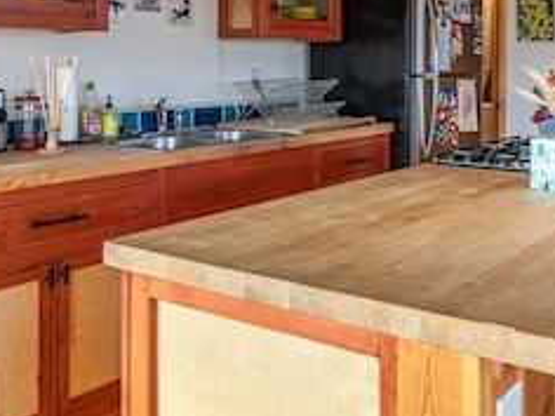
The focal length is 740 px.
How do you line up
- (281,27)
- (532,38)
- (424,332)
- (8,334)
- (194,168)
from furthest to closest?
(532,38) > (281,27) > (194,168) > (8,334) > (424,332)

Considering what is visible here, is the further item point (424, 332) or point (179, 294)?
point (179, 294)

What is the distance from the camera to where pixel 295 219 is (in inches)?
58.4

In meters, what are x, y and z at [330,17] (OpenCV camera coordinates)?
(0.28, -1.01, 3.84)

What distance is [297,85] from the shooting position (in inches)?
156

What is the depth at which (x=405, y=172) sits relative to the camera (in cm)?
203

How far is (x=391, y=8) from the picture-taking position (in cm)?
383

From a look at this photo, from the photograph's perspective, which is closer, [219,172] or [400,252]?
[400,252]

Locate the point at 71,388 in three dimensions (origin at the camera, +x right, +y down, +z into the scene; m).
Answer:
(-0.60, 0.53, 2.47)

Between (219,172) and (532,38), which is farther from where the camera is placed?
(532,38)

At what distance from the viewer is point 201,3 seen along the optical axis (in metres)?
3.49

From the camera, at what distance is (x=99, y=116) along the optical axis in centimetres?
304

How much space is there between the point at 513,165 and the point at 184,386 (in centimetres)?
113

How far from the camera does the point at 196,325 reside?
1.31m

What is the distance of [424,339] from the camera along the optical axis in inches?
37.1

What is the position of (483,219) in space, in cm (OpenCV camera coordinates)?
(40, 2, 143)

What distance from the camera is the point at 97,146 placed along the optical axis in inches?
112

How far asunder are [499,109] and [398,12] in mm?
2049

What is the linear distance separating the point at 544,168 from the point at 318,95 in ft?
7.94

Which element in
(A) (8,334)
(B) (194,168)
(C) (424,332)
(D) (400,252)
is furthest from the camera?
(B) (194,168)

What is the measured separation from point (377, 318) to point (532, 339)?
0.21 metres

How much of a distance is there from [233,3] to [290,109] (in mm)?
697

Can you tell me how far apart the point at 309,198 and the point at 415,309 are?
784 millimetres
